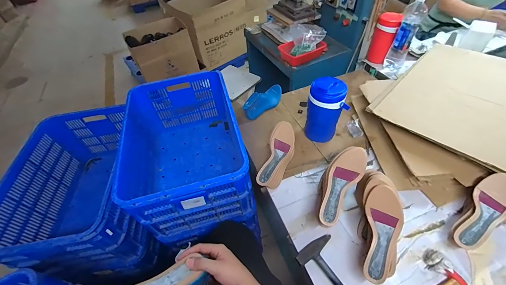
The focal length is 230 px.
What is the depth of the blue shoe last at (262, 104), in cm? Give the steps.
Edges: (244, 112), (281, 89)
Actual size: about 19.5 cm
Apparent size = sqrt((281 - 244)^2 + (112 - 89)^2) = 44 px
Distance = focal length * actual size / apparent size = 230 * 19.5 / 44 = 101.9 cm
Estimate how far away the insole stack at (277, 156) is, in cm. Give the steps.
Edges: (289, 122), (266, 187)
Actual size: about 24.7 cm
Apparent size = sqrt((289 - 266)^2 + (187 - 122)^2) = 69 px
Distance = focal length * actual size / apparent size = 230 * 24.7 / 69 = 82.3 cm
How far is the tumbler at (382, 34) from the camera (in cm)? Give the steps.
Edges: (392, 12), (374, 63)
Actual size: about 26.5 cm
Apparent size = sqrt((392 - 374)^2 + (63 - 12)^2) = 54 px
Distance = focal length * actual size / apparent size = 230 * 26.5 / 54 = 112.9 cm
